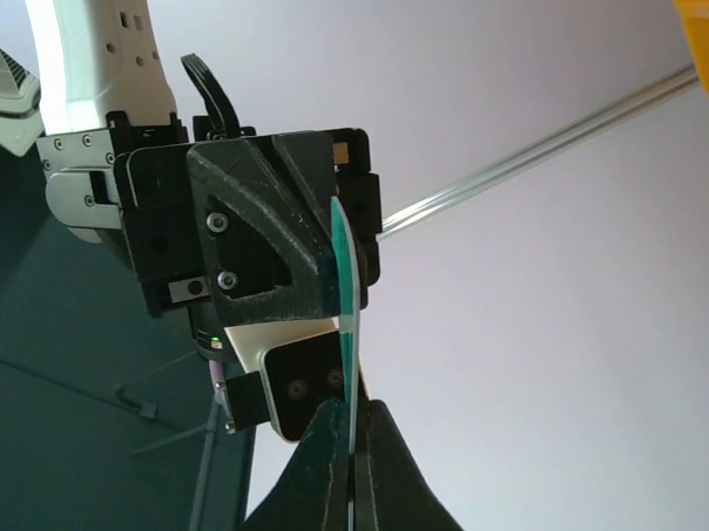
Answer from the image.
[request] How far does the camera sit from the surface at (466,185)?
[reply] The camera is 886 millimeters from the surface at (466,185).
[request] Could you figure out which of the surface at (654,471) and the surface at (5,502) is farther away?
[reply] The surface at (5,502), I'd say.
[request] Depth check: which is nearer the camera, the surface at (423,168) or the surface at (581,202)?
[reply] The surface at (581,202), by the look of it.
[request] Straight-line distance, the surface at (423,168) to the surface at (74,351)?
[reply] Estimated: 1532 millimeters.
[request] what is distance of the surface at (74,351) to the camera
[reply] About 1705 millimeters.
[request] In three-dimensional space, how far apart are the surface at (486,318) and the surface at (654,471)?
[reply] ~295 millimeters
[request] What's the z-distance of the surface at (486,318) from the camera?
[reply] About 729 millimeters.
